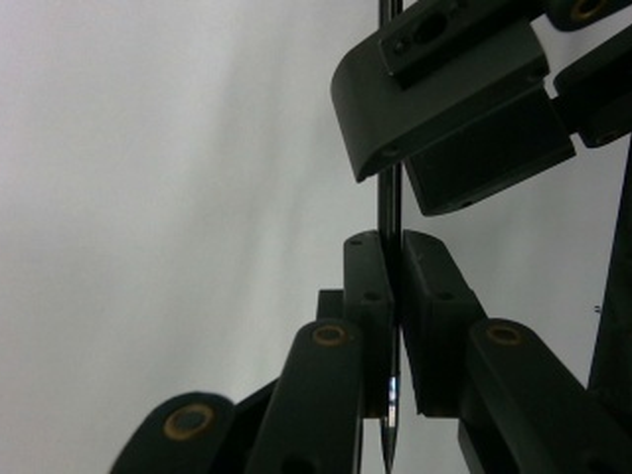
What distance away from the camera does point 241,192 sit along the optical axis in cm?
17.7

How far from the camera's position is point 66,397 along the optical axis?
17.1cm

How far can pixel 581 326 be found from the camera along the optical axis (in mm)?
171

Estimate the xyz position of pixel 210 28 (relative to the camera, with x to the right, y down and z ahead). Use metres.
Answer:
(-0.043, -0.087, 0.183)

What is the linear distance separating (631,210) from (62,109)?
24.2 cm

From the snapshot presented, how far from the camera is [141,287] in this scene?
174 millimetres

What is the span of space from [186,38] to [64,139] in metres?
0.06

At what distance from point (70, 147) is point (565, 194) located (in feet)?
0.68

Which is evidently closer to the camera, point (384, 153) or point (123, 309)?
point (384, 153)

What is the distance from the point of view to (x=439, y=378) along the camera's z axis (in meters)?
0.07

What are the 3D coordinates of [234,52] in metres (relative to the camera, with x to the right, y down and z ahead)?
(-0.034, -0.077, 0.182)

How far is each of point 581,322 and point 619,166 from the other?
7.1cm

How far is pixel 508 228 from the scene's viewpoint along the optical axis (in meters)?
0.17

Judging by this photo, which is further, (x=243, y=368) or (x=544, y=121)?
(x=243, y=368)

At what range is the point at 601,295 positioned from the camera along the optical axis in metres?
0.17

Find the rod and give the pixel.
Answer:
[390,212]

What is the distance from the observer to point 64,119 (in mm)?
180

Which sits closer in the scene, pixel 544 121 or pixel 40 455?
pixel 544 121
